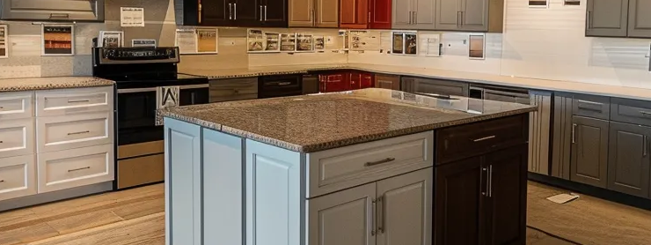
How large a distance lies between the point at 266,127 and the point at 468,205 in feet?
3.84

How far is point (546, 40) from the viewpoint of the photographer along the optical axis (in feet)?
18.9

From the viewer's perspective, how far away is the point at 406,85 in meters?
6.56

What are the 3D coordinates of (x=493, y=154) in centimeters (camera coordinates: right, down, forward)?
(93, 17, 333)

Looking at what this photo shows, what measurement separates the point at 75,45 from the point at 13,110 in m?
1.05

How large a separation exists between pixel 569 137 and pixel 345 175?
3.07 m

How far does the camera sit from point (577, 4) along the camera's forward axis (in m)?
5.44

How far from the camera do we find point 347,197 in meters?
2.66

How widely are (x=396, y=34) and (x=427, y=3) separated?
2.73ft

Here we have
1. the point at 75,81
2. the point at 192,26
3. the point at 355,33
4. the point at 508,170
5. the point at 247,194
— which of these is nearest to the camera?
the point at 247,194

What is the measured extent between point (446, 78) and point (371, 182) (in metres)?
3.45

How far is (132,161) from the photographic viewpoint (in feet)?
18.0

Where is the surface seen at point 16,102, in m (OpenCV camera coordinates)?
(-2.23, -0.16, 4.87)

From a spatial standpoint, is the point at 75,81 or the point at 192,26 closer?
the point at 75,81

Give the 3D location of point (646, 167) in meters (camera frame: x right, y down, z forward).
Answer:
(2.41, 0.34, 4.48)

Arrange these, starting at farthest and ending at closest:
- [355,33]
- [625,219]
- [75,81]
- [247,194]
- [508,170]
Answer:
[355,33] > [75,81] > [625,219] > [508,170] > [247,194]

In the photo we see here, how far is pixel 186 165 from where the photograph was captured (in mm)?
3269

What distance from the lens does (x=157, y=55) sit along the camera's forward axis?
18.8ft

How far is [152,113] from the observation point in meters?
5.57

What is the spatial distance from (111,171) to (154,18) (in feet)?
5.08

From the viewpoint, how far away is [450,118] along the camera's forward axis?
10.1ft

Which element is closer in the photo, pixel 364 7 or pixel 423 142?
pixel 423 142

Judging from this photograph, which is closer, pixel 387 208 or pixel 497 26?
pixel 387 208
